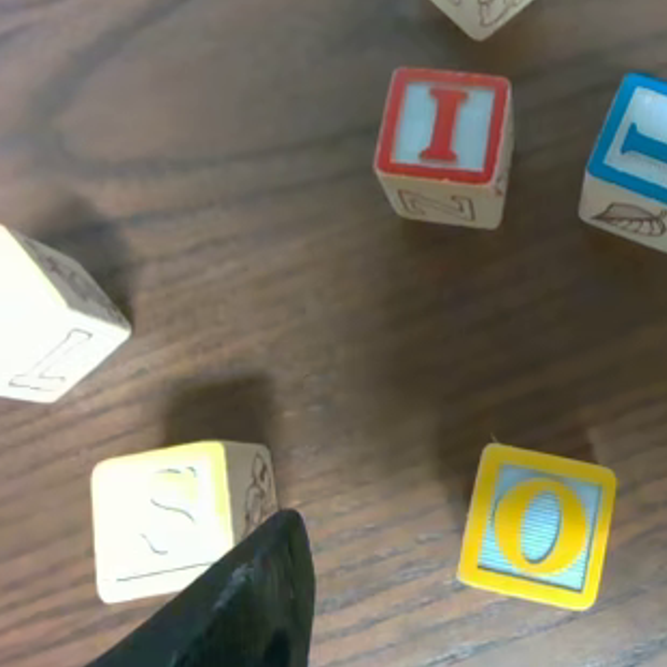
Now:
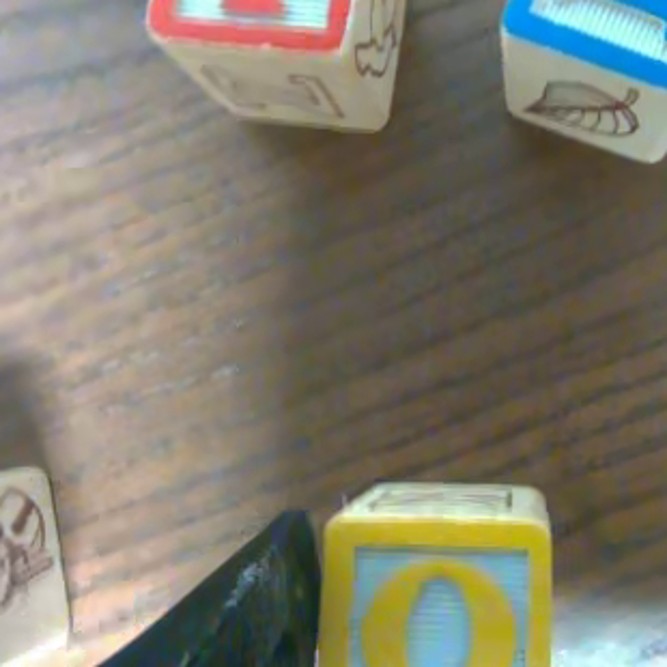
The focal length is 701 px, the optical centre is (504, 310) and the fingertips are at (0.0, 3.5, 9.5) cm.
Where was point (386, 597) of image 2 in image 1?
[513, 497]
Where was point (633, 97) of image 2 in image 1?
[664, 214]
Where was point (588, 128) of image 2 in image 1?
[633, 230]
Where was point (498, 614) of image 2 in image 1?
[578, 518]
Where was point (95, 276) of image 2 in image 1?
[304, 320]
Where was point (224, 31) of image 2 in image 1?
[420, 170]
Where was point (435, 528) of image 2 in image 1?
[549, 461]
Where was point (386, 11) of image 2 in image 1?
[507, 158]
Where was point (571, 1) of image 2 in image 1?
[627, 157]
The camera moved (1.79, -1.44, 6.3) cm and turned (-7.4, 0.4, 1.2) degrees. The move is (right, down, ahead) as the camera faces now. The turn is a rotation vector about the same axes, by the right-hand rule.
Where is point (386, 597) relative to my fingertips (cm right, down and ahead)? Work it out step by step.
Same point in image 1: (513, 497)
Lens distortion: small
With the camera's turn undone = (513, 497) rotated by (7.4, -0.4, -1.2) degrees = (511, 403)
Shift in y = 403 - 597 = -194 px
Pixels from centre = 403 - 310 = 93 px
Depth = (focal length * move down - pixels from centre * move ahead) / shift = (701 * (-1.44) - 93 * 6.3) / (-194) = (-1009.44 - 585.9) / (-194) = -1595.34 / (-194) = 8.2 cm
Right of the camera = (x - centre x) * depth / focal length = (386 - 504) * 8.2 / 701 = -1.4 cm
Down from the camera = (y - centre y) * depth / focal length = (597 - 310) * 8.2 / 701 = 3.4 cm
From the fingertips = (right, down, depth) - fingertips = (-1.4, 3.4, 8.2) - (0.0, 3.5, 9.5) = (-1.4, -0.1, -1.3) cm
Between the fingers? yes
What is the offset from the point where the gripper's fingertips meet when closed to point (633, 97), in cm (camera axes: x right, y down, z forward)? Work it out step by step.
Same point in image 1: (664, 214)
Lens distortion: small
With the camera's turn undone = (664, 214) rotated by (7.4, -0.4, -1.2) degrees = (660, 116)
Shift in x = 660 - 633 = 27 px
Pixels from centre = 660 - 504 = 156 px
Depth = (focal length * move right - pixels from centre * move ahead) / shift = (701 * 1.79 - 156 * 6.3) / 27 = (1254.79 - 982.8) / 27 = 271.99 / 27 = 10.1 cm
Right of the camera = (x - centre x) * depth / focal length = (633 - 504) * 10.1 / 701 = 1.9 cm
Down from the camera = (y - centre y) * depth / focal length = (97 - 310) * 10.1 / 701 = -3.1 cm
From the fingertips = (right, down, depth) - fingertips = (1.9, -3.1, 10.1) - (0.0, 3.5, 9.5) = (1.9, -6.6, 0.6) cm
Between the fingers? no
